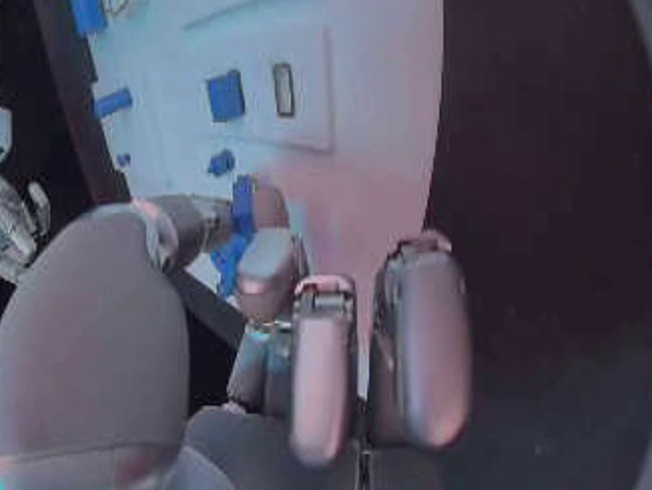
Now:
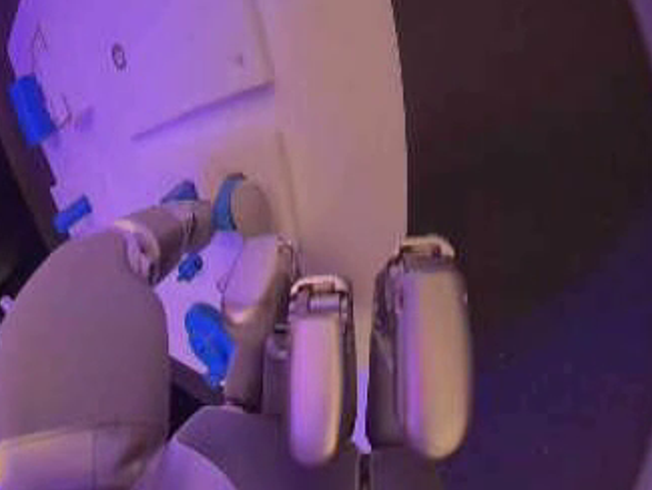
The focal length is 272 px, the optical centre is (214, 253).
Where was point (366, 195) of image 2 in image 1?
[401, 105]
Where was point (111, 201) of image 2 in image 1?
[153, 95]
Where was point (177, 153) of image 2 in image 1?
[227, 43]
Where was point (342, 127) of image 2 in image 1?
[385, 35]
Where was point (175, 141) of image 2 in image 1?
[227, 32]
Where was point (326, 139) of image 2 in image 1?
[369, 44]
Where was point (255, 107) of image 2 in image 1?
[308, 5]
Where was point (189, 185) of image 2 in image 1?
[234, 73]
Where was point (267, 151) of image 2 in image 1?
[314, 47]
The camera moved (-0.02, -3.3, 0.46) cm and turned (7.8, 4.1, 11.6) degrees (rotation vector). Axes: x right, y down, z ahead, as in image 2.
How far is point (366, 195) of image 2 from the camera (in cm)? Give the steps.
Match in image 1: (401, 105)
Lens distortion: too large to triangulate
Estimated depth: about 10.3 cm
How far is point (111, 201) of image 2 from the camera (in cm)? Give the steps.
Match in image 1: (153, 95)
Lens distortion: too large to triangulate
Estimated depth: about 23.5 cm
